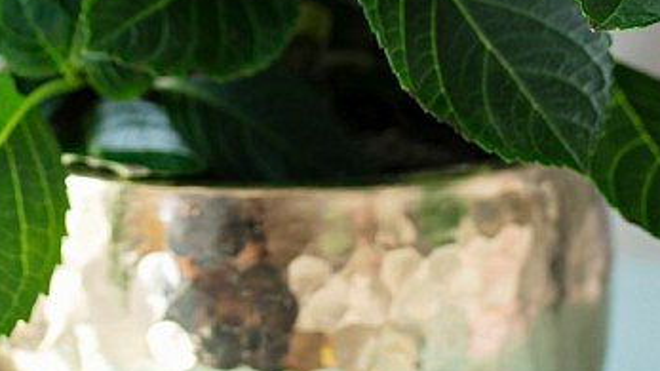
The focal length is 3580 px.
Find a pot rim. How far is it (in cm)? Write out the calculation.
Location: (316, 187)
Opposite edges: (69, 177), (584, 177)
Span in the image = 584 - 69 = 515 px
True span ≈ 15.5 cm
Depth = focal length × true span / span in the image = 3580 × 15.5 / 515 = 107.7 cm
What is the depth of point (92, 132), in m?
1.113
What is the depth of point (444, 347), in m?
1.070
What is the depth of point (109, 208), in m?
1.069
